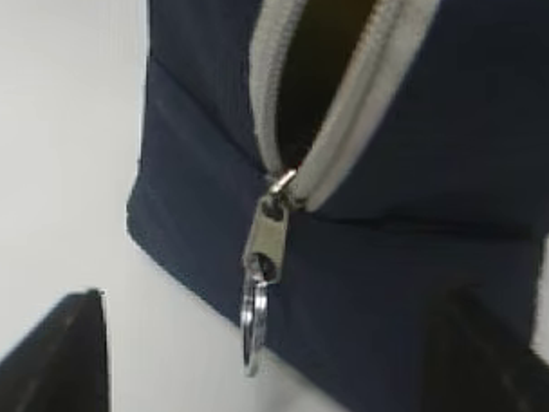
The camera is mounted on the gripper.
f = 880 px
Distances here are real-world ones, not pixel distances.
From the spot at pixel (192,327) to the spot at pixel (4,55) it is 0.143m.
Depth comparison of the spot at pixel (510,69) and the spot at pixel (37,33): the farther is the spot at pixel (37,33).
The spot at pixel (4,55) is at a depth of 0.345m.
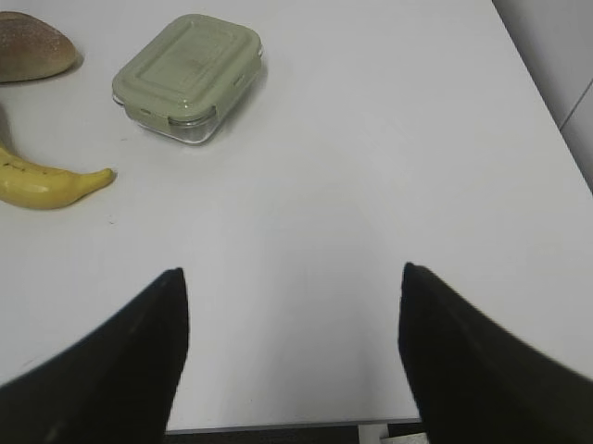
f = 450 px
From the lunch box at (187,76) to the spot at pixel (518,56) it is 0.377m.
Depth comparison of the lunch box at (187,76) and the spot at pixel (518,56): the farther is the spot at pixel (518,56).
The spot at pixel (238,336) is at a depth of 0.343m.
